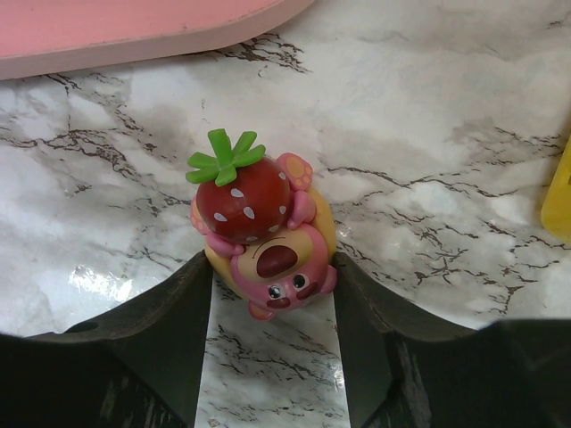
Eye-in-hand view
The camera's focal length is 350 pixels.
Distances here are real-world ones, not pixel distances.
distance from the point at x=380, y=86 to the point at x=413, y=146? 3.1 cm
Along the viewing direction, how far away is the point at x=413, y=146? 15.8 cm
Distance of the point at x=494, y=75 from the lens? 15.8 cm
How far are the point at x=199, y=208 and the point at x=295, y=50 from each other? 9.0 cm
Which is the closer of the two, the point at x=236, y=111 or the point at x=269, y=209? the point at x=269, y=209
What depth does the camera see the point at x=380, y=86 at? 15.8 cm
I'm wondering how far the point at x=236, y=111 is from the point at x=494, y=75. 11.9 cm
